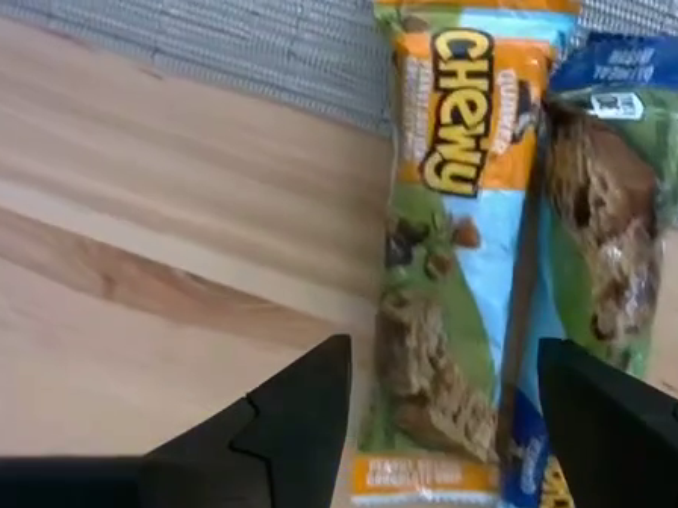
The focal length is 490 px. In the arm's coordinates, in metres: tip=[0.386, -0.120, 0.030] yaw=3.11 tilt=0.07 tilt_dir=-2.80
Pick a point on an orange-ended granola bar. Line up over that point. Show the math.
Orange-ended granola bar: pixel (444, 259)
Where the gripper would land: (449, 349)
Gap right in the image: about -0.002 m
Gap up in the image: about 0.022 m
Image right, in the arm's axes = (cos(yaw), sin(yaw)) = (cos(3.11), sin(3.11)) = (-1.000, 0.032)
Image up, in the arm's axes = (-sin(yaw), cos(yaw)) = (-0.032, -1.000)
Move = gap right * image right + gap up * image up = -0.002 * (-1.000, 0.032) + 0.022 * (-0.032, -1.000) = (0.001, -0.022) m
New position = tip + move = (0.386, -0.120) + (0.001, -0.022) = (0.387, -0.142) m
Distance to move = sqrt(0.001^2 + (-0.022)^2) = 0.022 m
Lined up already (within 0.02 m)? 0.022 >= 0.02, so no
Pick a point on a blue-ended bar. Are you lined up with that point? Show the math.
Blue-ended bar: pixel (609, 227)
Where the gripper would land: (449, 349)
Gap right in the image: about 0.033 m
Gap up in the image: about 0.029 m
Image right, in the arm's axes = (cos(yaw), sin(yaw)) = (cos(3.11), sin(3.11)) = (-1.000, 0.032)
Image up, in the arm's axes = (-sin(yaw), cos(yaw)) = (-0.032, -1.000)
Move = gap right * image right + gap up * image up = 0.033 * (-1.000, 0.032) + 0.029 * (-0.032, -1.000) = (-0.034, -0.028) m
New position = tip + move = (0.386, -0.120) + (-0.034, -0.028) = (0.352, -0.148) m
Distance to move = sqrt((-0.034)^2 + (-0.028)^2) = 0.044 m
Lined up (within 0.02 m)? 0.044 >= 0.02, so no
